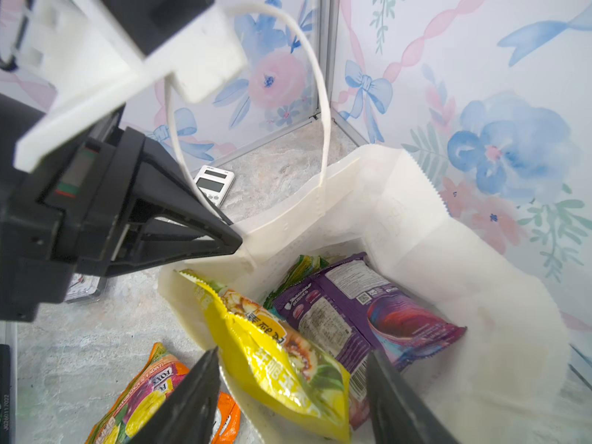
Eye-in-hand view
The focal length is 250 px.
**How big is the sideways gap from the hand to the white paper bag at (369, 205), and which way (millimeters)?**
Right by 82 millimetres

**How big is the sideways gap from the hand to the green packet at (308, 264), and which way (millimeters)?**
Right by 23 millimetres

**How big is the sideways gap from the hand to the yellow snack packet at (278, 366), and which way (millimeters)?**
Left by 7 millimetres

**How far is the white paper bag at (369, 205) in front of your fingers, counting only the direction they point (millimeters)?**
173 millimetres

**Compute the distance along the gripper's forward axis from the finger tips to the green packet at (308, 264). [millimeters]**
206 millimetres

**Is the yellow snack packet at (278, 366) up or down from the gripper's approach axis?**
Down

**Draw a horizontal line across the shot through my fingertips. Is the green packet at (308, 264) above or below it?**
Above

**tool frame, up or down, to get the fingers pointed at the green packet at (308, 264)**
Down

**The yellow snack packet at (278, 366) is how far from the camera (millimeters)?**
138 millimetres

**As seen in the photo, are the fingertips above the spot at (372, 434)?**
Yes

